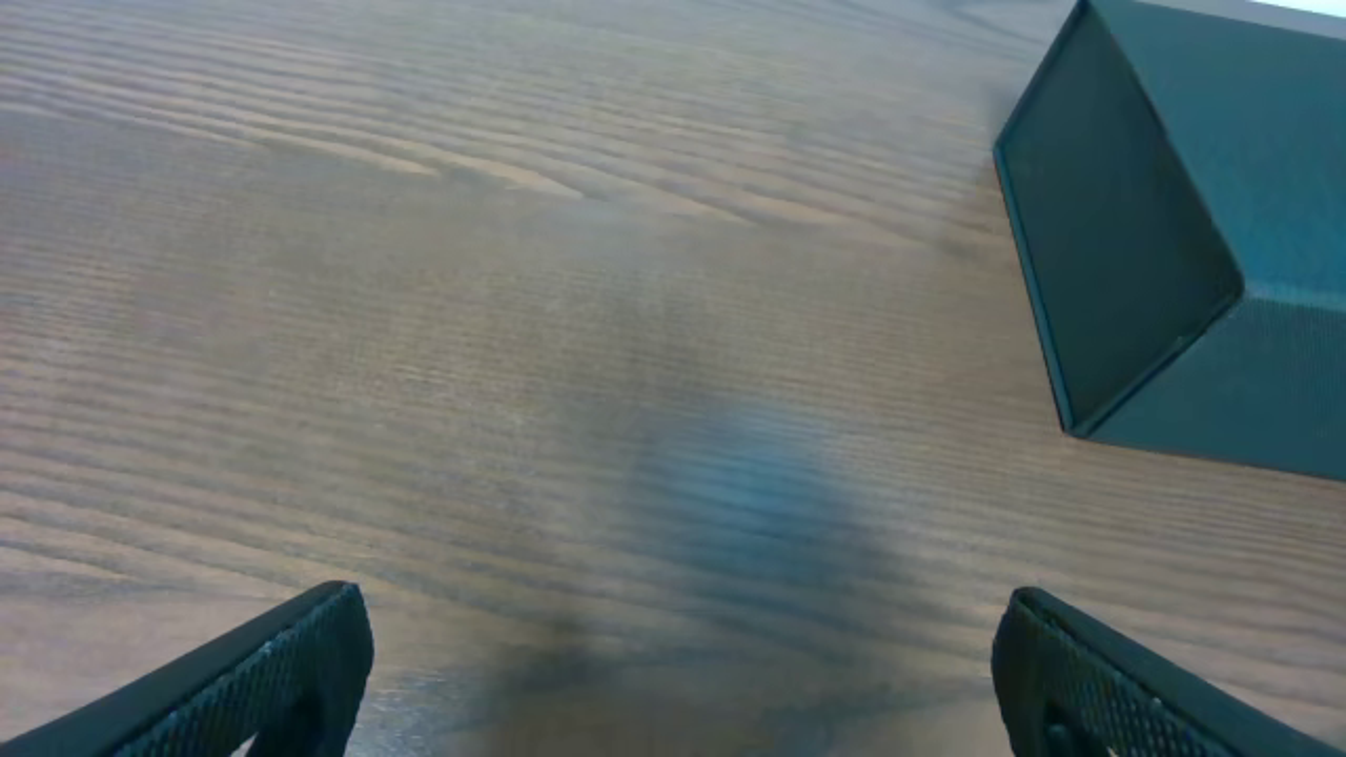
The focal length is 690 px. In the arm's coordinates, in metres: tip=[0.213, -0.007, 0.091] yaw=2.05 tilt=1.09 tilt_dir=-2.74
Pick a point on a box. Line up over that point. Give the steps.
Box: at (1170, 146)
Spot straight below the gripper: (618, 741)
Error right in the picture ≈ 0.168 m
Error up in the picture ≈ 0.167 m
Picture right, in the arm's axes = (cos(yaw), sin(yaw)) = (cos(2.05), sin(2.05)) = (-0.461, 0.887)
Picture up, in the arm's axes = (-sin(yaw), cos(yaw)) = (-0.887, -0.461)
Move = error right · picture right + error up · picture up = 0.168 · (-0.461, 0.887) + 0.167 · (-0.887, -0.461) = (-0.226, 0.072) m
Target = tip + move = (0.213, -0.007) + (-0.226, 0.072) = (-0.013, 0.065) m
Length of the move = √((-0.226)² + 0.072²) = 0.237 m
Already lined up (within 0.02 m)? 0.237 ≥ 0.02, so no
